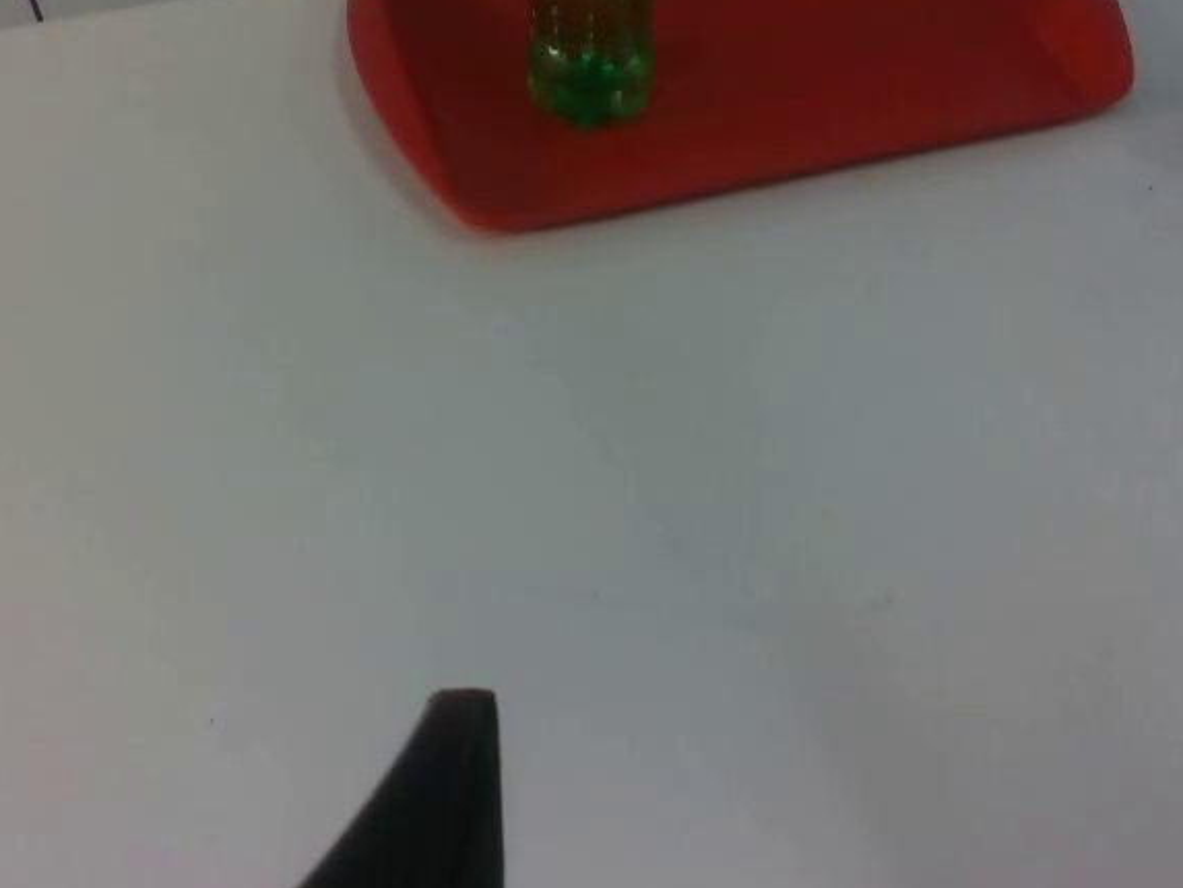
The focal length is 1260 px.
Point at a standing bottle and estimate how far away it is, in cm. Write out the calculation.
Position in the image: (587, 34)
Edge pixels: (529, 18), (653, 18)
Size in pixels = 653 - 529 = 124 px
Physical size ≈ 5.8 cm
Depth = focal length · physical size / size in pixels = 1260 · 5.8 / 124 = 58.9 cm
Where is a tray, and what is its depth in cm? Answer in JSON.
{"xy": [835, 96], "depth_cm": 63.4}
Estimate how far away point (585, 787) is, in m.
0.41
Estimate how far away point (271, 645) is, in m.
0.45
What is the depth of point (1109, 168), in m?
0.60
